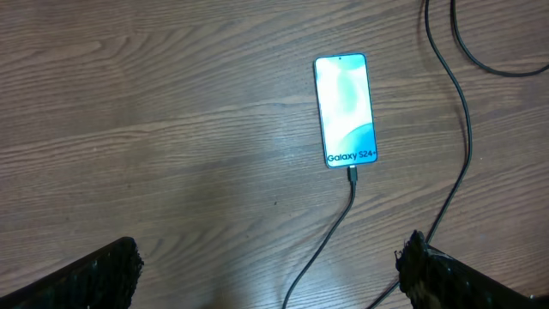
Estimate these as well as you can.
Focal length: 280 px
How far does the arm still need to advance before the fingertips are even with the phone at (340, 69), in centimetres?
33.9
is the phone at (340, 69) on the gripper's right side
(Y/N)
Y.
